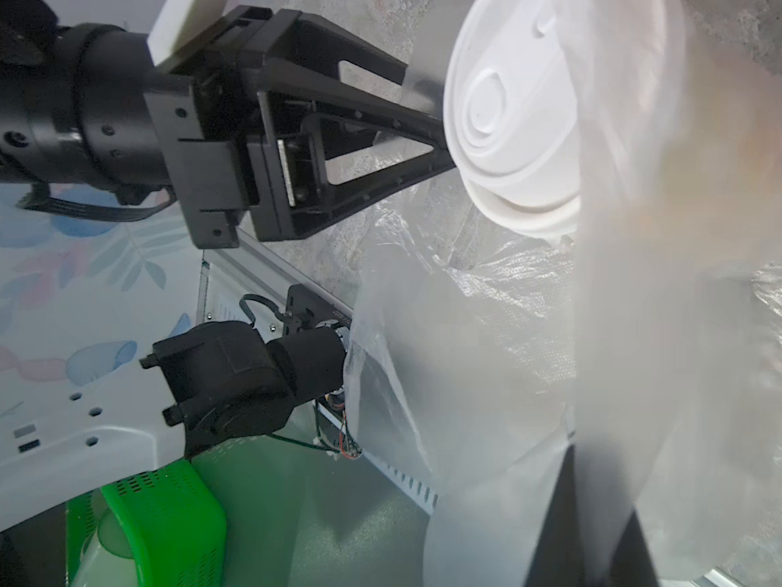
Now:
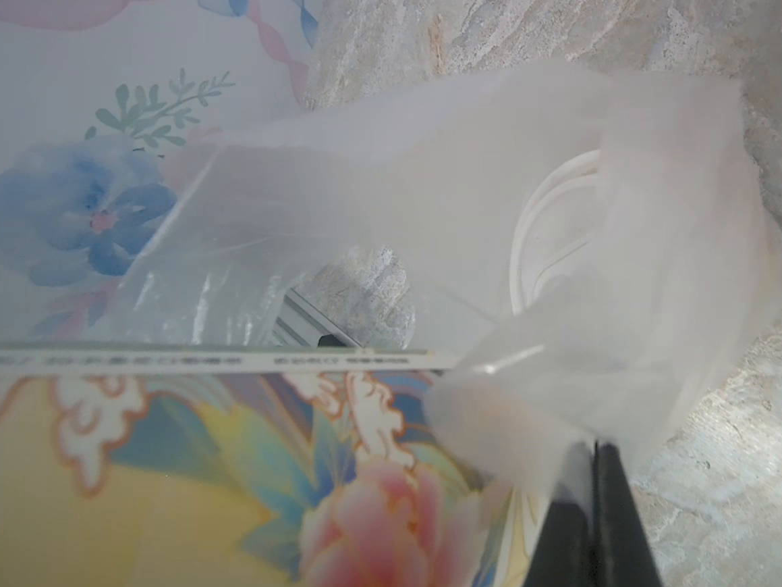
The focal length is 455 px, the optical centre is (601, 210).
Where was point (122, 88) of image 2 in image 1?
hidden
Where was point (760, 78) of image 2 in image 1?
out of view
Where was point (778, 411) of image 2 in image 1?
[720, 311]
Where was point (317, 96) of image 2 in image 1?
hidden
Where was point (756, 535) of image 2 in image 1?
[703, 434]
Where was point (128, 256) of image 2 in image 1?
hidden
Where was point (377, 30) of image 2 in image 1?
out of view
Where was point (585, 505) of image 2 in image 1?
on the gripper
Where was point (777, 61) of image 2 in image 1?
out of view
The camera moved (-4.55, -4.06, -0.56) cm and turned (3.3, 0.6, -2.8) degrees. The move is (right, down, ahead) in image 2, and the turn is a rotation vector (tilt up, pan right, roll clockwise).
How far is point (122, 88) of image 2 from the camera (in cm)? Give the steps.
Same point in image 1: hidden, so can't triangulate
Estimated depth ≈ 46.2 cm
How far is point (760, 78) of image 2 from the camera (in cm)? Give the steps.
Same point in image 1: out of view, so can't triangulate
Estimated depth ≈ 30.4 cm
